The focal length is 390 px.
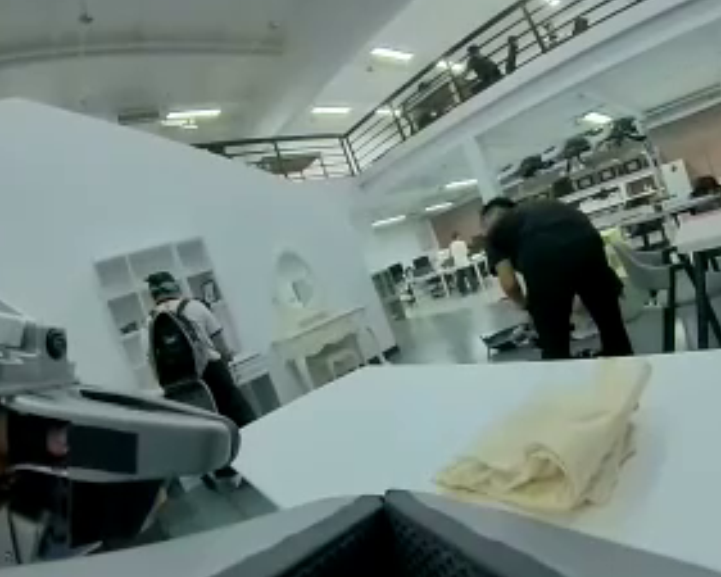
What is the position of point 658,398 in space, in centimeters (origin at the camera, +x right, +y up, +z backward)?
(46.0, -16.9, -48.9)

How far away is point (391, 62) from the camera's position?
327.05 inches

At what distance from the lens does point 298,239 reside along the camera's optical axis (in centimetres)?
426.1

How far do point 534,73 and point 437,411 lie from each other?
4.823m

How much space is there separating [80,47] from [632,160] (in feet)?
27.382

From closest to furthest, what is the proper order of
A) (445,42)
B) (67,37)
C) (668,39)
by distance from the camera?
(668,39) < (67,37) < (445,42)

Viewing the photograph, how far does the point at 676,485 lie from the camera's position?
31.8 centimetres

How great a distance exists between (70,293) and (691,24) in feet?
20.608

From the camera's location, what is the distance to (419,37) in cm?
747.9

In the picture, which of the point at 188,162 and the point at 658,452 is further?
the point at 188,162

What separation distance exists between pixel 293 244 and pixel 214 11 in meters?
4.871

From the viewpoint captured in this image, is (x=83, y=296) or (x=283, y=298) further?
(x=283, y=298)

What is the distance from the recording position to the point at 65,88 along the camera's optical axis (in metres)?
5.752

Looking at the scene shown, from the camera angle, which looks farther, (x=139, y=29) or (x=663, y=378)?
(x=139, y=29)

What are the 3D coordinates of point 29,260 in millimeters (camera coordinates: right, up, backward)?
(-2574, 238, -2534)

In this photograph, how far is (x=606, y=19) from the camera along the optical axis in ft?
10.886

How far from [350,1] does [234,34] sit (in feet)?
7.395

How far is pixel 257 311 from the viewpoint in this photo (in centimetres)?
366.0

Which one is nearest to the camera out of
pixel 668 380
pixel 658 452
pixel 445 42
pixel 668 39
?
pixel 658 452

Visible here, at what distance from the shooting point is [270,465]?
82.2cm

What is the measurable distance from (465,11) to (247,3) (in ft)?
13.882

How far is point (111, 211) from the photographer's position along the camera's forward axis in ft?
10.030

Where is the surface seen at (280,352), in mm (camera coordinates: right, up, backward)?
(-753, -601, -3591)
